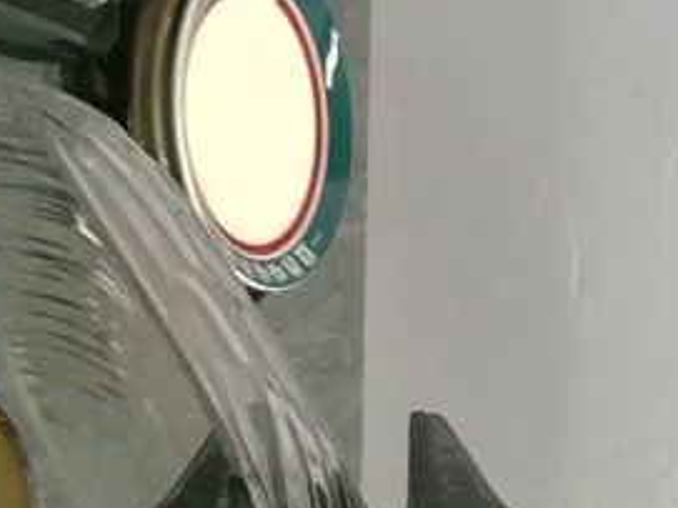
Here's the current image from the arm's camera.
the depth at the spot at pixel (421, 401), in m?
0.894 metres
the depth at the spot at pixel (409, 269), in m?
0.911 metres
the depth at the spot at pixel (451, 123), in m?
0.912 metres
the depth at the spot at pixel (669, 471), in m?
0.807 metres
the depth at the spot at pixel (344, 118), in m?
0.722 metres
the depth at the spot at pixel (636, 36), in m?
0.858 metres
